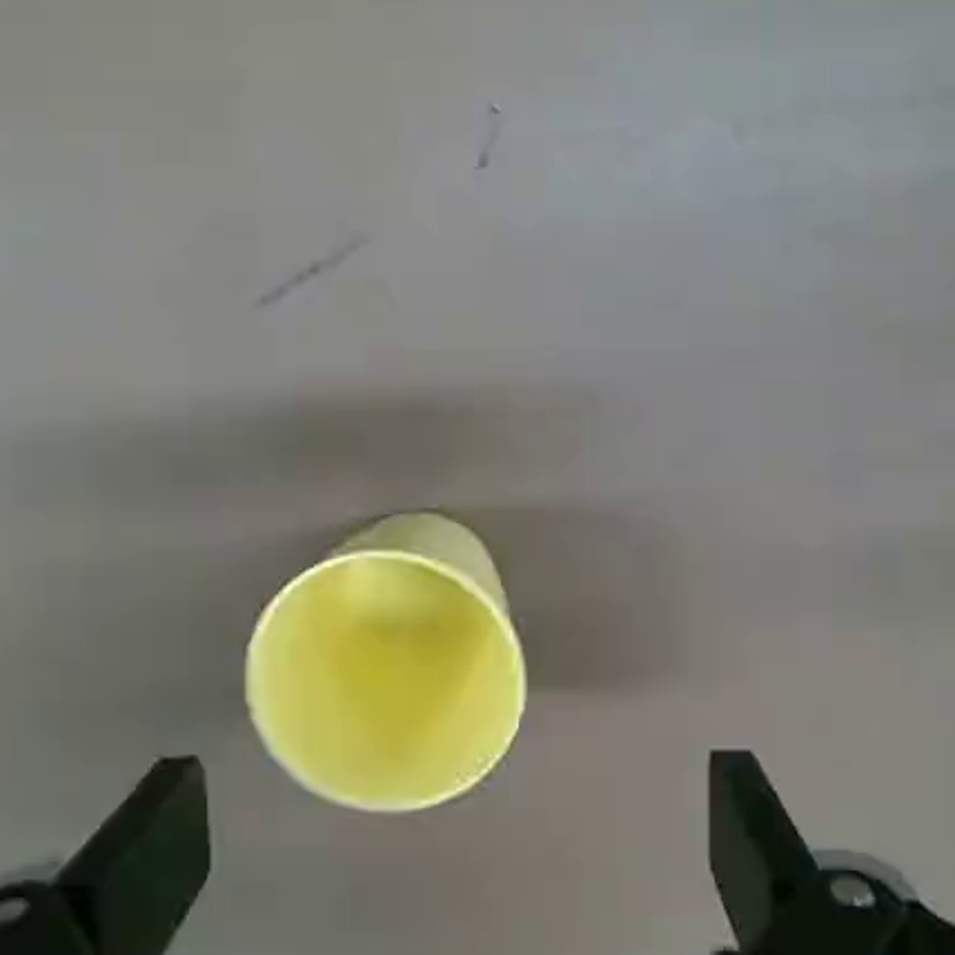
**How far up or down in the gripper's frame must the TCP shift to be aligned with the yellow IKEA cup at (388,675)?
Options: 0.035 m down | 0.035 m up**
0.035 m down

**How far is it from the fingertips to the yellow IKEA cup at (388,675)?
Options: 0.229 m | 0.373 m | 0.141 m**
0.141 m

